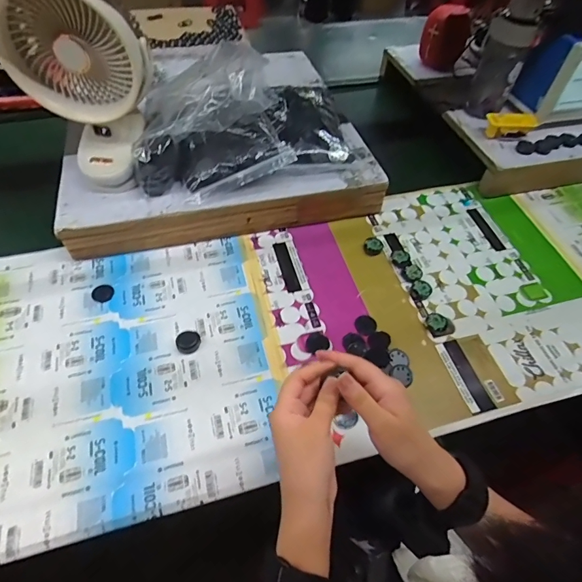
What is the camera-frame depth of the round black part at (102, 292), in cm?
54.7
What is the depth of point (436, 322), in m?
0.533
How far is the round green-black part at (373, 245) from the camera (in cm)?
61.7
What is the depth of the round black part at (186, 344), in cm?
50.1
